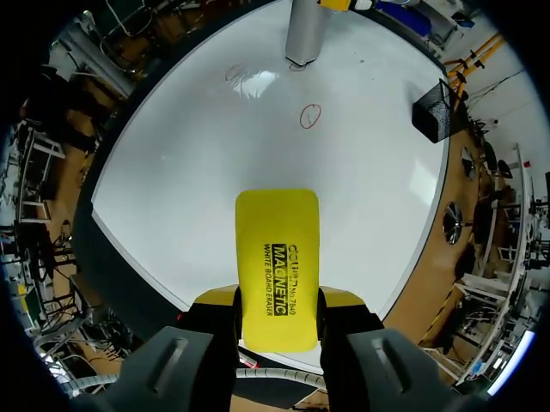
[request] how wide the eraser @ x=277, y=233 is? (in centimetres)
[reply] 4.5 centimetres
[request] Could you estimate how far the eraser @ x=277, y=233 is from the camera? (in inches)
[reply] 3.8 inches
